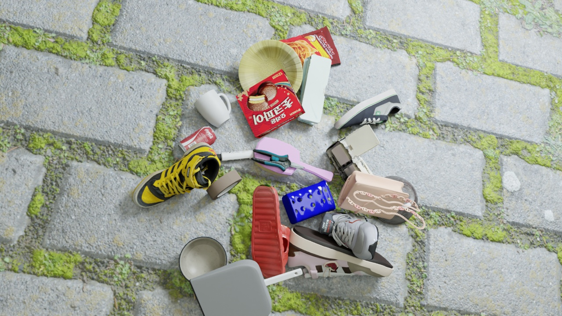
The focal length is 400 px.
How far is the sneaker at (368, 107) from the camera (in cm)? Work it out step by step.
Opposite edges: (335, 128), (399, 99)
Real size across the view ≈ 20.9 cm
Size in the image = √((399 − 335)² + (128 − 99)²) = 70 px
Distance = focal length × real size ÷ size in the image = 400 × 20.9 ÷ 70 = 119.4 cm
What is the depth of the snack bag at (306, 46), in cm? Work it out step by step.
Opposite edges: (281, 41), (327, 27)
Real size across the view ≈ 14.9 cm
Size in the image = √((327 − 281)² + (41 − 27)²) = 48 px
Distance = focal length × real size ÷ size in the image = 400 × 14.9 ÷ 48 = 124.2 cm
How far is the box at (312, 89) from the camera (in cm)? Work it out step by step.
Opposite edges: (318, 56), (306, 123)
Real size across the view ≈ 20.0 cm
Size in the image = √((318 − 306)² + (123 − 56)²) = 68 px
Distance = focal length × real size ÷ size in the image = 400 × 20.0 ÷ 68 = 117.6 cm
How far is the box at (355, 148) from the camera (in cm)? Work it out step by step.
Opposite edges: (335, 168), (379, 142)
Real size across the view ≈ 14.1 cm
Size in the image = √((379 − 335)² + (168 − 142)²) = 51 px
Distance = focal length × real size ÷ size in the image = 400 × 14.1 ÷ 51 = 110.6 cm
